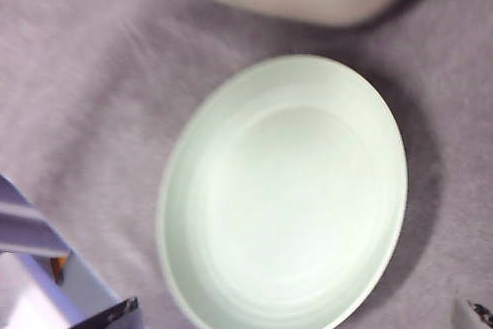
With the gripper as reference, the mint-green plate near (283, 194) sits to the left.
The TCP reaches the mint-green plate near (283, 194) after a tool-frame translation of 1.2 cm left, 2.5 cm down and 19.2 cm forward.
